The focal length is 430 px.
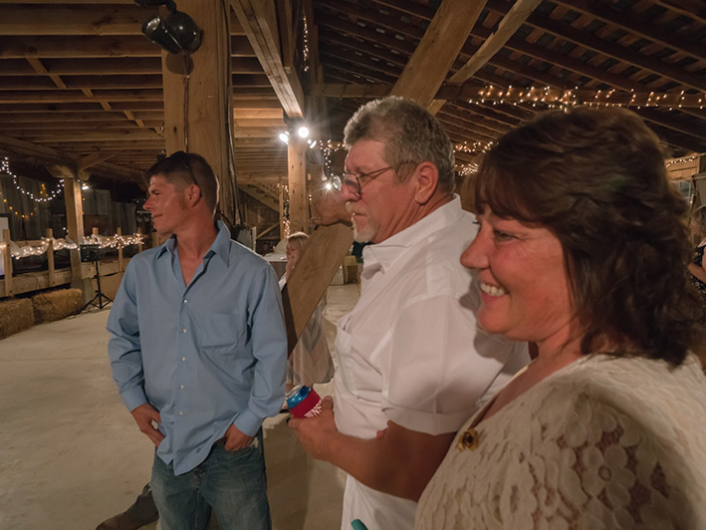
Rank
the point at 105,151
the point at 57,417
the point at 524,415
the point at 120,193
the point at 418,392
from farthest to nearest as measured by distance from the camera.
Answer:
the point at 120,193 > the point at 105,151 > the point at 57,417 > the point at 418,392 > the point at 524,415

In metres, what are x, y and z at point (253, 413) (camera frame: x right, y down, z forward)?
(-0.41, 0.62, 1.79)

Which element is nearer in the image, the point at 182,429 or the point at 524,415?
the point at 524,415

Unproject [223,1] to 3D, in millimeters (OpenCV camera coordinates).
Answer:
(-600, -1234, 2129)

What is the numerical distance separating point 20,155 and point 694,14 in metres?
12.6

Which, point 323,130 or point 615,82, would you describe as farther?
point 323,130

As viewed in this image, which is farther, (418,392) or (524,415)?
(418,392)

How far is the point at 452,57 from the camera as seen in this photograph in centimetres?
261

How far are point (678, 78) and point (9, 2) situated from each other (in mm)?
7661

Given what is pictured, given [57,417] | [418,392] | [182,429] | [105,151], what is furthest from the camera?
[105,151]

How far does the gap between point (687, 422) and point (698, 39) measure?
22.8ft

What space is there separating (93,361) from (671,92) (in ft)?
31.2

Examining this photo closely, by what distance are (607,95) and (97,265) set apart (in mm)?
12792

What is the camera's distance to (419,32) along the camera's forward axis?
249 inches

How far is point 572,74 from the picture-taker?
706cm

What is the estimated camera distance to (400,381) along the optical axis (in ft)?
3.33

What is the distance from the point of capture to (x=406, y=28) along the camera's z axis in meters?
6.31

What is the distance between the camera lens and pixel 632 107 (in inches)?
293

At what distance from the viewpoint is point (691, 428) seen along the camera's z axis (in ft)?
1.73

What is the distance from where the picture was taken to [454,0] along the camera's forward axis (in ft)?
8.38

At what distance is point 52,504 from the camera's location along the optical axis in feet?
10.6

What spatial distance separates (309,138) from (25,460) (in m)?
5.41

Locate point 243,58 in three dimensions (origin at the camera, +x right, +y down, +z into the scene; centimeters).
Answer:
(-126, -240, 525)
